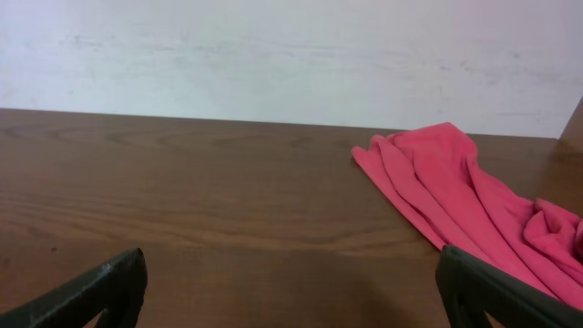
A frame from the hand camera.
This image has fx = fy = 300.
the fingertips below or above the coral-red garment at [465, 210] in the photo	below
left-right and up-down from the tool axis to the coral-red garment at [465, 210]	right 8.7 inches, down 5.4 inches
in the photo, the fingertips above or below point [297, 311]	above
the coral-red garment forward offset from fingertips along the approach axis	9.5 inches
